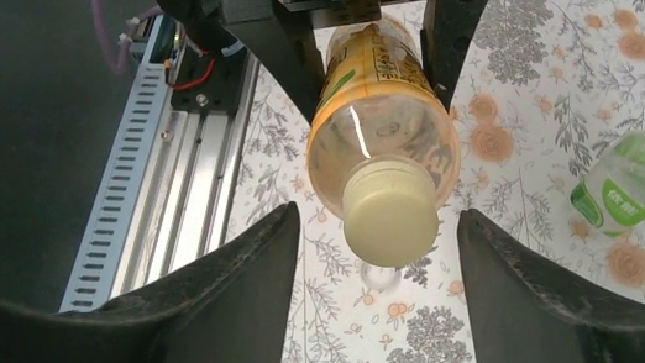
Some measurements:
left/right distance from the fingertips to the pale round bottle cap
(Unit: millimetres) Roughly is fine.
right: 4 mm

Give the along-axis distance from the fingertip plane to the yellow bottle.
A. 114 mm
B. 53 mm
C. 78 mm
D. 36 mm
D

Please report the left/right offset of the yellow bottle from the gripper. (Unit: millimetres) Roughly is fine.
right: 2 mm

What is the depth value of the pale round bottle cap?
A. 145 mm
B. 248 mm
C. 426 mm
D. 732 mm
A

